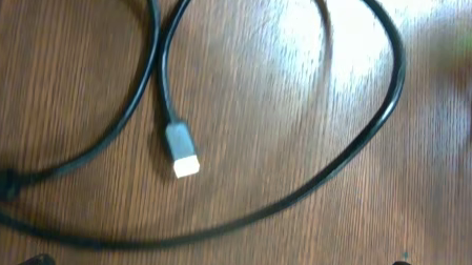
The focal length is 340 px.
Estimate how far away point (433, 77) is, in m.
0.217
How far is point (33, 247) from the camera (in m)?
0.169
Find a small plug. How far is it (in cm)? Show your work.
Pixel: (178, 134)
Endpoints: (174, 122), (188, 174)
Span in the image = sqrt((188 - 174)^2 + (174 - 122)^2) = 54 px
Actual span ≈ 2.8 cm
Depth = focal length * actual span / span in the image = 340 * 2.8 / 54 = 17.6 cm
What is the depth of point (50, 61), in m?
0.174
